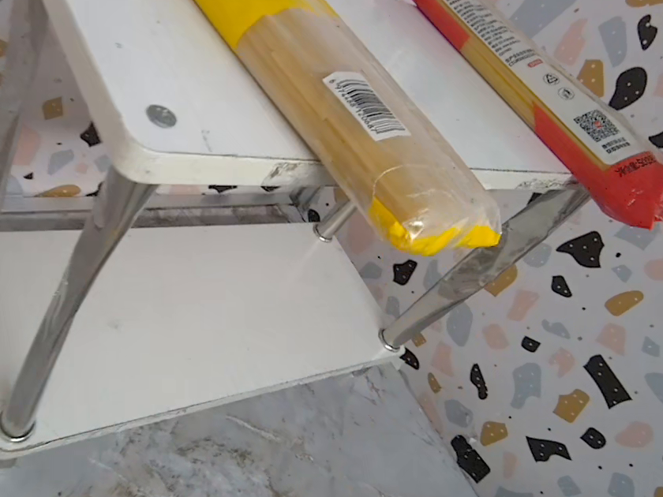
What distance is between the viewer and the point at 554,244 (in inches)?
28.23

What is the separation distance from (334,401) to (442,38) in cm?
38.4

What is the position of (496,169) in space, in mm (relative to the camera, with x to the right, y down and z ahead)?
(90, -43, 363)

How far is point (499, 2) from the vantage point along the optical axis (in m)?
0.73

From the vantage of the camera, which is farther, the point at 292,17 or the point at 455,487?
the point at 455,487

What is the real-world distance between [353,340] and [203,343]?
20.1 cm

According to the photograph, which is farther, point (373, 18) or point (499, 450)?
point (499, 450)

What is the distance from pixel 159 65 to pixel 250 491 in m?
0.42

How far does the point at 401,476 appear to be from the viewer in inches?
25.75

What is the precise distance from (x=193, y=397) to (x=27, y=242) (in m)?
0.21

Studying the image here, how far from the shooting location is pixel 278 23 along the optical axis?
0.25m

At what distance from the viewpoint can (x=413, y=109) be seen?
270 millimetres

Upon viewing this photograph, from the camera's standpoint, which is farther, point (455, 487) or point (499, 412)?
point (499, 412)

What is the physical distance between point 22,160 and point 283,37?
16.78 inches

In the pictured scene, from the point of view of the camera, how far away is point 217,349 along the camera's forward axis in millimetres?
510

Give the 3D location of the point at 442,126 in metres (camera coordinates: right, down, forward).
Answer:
(0.060, -0.068, 0.356)

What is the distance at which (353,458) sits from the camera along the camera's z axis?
0.62 metres

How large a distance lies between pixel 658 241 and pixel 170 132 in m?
0.60

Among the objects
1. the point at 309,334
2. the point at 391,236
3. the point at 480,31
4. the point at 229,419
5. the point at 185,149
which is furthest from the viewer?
the point at 309,334

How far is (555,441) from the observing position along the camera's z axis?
72.6 centimetres

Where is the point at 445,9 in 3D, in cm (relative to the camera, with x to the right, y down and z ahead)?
(8.3, -17.9, 48.3)

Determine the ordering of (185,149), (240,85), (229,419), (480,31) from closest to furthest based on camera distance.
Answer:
(185,149) < (240,85) < (480,31) < (229,419)

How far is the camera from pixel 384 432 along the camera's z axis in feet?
2.23
